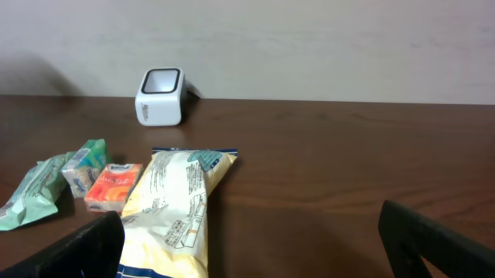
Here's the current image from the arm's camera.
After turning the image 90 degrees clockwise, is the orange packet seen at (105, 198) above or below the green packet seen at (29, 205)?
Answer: Below
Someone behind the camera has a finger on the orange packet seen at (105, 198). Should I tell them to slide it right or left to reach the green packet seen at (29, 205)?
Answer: Left
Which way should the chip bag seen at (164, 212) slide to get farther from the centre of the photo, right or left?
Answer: Left
